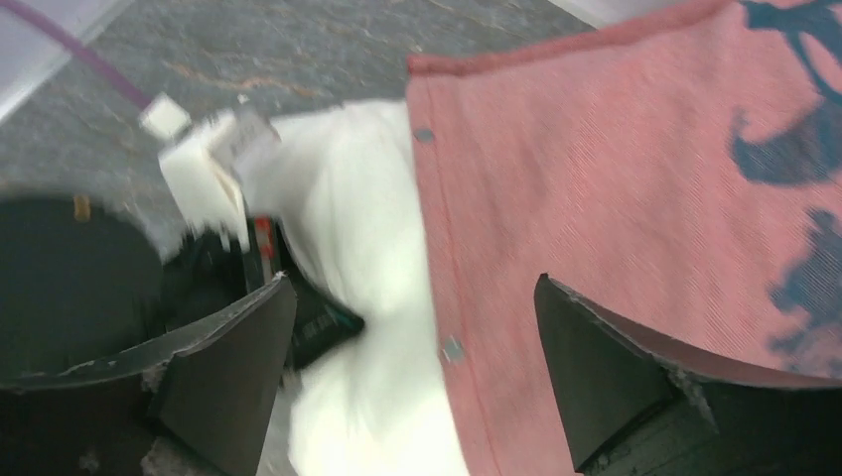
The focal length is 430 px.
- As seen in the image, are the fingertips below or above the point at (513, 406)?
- above
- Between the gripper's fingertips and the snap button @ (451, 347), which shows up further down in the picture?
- the snap button @ (451, 347)
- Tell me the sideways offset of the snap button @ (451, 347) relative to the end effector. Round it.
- 2 cm right
